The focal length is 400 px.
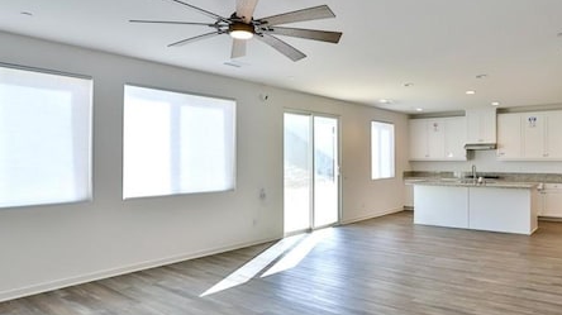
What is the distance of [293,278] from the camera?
450 cm

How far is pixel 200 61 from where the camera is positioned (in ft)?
16.7

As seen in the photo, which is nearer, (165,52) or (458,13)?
(458,13)

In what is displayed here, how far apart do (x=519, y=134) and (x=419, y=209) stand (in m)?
3.02

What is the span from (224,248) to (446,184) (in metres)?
4.40

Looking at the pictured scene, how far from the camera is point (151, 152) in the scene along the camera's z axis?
520 centimetres

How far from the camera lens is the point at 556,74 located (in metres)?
5.18

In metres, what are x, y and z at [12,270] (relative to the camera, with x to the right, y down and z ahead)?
(-2.57, 1.09, 4.18)

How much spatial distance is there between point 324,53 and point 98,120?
8.65ft

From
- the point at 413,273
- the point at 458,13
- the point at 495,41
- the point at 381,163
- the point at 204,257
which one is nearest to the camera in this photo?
the point at 458,13

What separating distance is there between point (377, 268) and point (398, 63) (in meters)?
2.54

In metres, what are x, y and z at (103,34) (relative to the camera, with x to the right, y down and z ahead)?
(-1.69, -1.18, 4.11)

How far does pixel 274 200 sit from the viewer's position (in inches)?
264

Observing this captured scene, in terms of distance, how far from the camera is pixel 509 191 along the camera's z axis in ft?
22.3

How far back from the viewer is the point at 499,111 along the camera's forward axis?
885 centimetres

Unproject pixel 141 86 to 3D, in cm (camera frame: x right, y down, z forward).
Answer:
(-167, -86, 510)

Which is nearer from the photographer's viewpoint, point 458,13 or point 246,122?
point 458,13

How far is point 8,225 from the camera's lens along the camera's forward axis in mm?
4172

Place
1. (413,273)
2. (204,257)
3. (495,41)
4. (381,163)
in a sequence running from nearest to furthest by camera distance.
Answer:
(495,41) < (413,273) < (204,257) < (381,163)

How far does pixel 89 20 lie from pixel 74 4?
1.25 feet

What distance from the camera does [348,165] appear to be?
820 centimetres

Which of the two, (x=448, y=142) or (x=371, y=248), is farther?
(x=448, y=142)

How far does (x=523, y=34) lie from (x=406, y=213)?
6.49 meters
